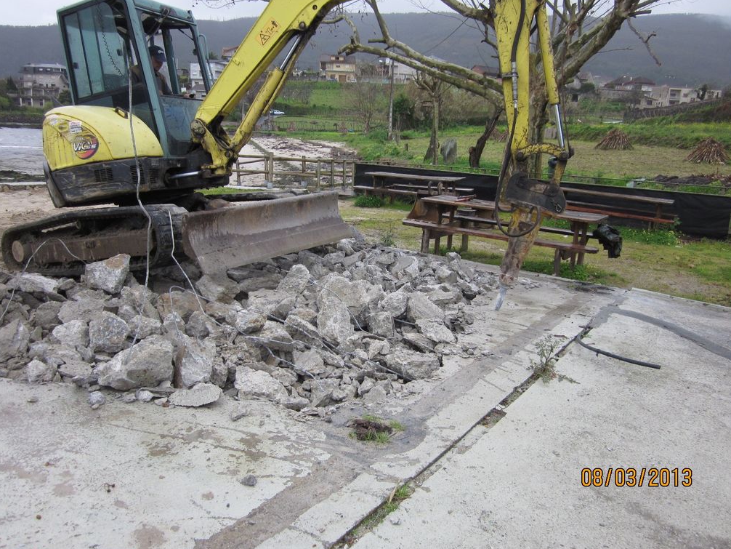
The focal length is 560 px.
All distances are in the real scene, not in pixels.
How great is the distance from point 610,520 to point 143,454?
2630 mm

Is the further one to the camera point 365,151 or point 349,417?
point 365,151

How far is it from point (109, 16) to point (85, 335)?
11.1 ft

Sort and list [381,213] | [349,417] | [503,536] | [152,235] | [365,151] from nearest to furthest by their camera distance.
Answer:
[503,536]
[349,417]
[152,235]
[381,213]
[365,151]

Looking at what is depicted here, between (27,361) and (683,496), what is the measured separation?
459 cm

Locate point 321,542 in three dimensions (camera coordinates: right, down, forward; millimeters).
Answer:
(-205, 1254, 2622)

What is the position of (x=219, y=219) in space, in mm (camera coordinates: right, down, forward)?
(-1495, -564, 5744)

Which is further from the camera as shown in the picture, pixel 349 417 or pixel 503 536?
pixel 349 417

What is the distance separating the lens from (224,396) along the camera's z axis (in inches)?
157

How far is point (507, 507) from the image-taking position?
299 cm

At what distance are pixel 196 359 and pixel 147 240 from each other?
1.85 meters

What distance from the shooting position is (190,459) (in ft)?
10.6

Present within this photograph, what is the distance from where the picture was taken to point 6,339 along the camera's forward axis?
4.40m

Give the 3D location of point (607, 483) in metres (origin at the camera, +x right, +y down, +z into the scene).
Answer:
(1.43, 1.23, 3.29)

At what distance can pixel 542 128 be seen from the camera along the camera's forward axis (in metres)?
14.3

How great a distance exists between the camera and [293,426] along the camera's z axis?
3.64 metres

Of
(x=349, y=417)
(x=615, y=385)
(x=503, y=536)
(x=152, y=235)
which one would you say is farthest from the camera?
(x=152, y=235)

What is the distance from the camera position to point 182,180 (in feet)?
20.3

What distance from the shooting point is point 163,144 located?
5992 millimetres

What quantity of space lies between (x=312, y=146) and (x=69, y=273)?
112 ft

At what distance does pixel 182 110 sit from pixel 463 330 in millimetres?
3979

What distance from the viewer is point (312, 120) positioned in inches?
2420

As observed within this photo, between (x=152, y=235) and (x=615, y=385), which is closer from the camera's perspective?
(x=615, y=385)
